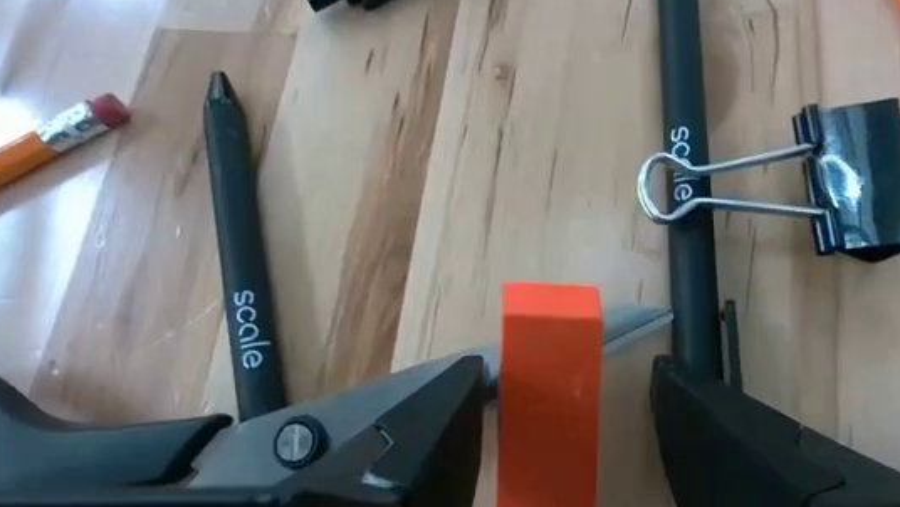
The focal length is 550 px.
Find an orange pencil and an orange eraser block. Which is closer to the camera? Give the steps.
Orange pencil: at (94, 116), depth: about 14.2 cm
Orange eraser block: at (553, 316), depth: about 9.7 cm
Compare the depths: 9.7 < 14.2
Closer: orange eraser block
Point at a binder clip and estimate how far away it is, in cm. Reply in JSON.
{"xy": [863, 210], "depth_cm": 11.1}
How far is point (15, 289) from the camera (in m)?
0.14
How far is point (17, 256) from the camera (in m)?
0.14
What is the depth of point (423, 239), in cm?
13.2
